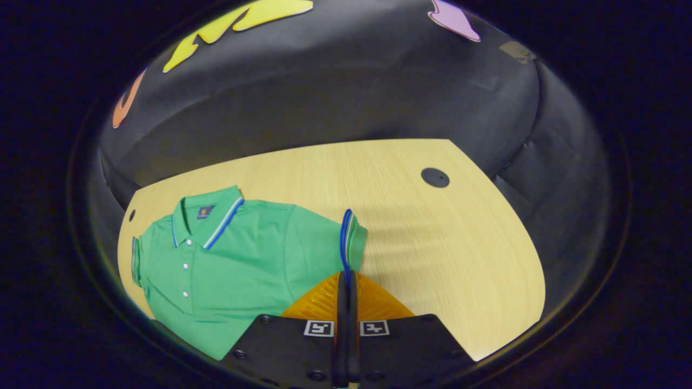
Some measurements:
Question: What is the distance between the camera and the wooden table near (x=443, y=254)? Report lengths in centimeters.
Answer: About 18.0 cm

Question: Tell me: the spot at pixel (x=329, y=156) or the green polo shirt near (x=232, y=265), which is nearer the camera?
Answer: The green polo shirt near (x=232, y=265)

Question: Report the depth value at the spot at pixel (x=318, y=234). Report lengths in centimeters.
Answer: About 20.8 cm

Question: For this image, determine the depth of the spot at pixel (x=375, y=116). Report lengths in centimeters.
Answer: About 31.4 cm

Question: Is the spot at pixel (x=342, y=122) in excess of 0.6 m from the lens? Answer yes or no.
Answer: No

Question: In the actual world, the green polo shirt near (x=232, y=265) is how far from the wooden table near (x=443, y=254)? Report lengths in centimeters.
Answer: About 26.0 cm

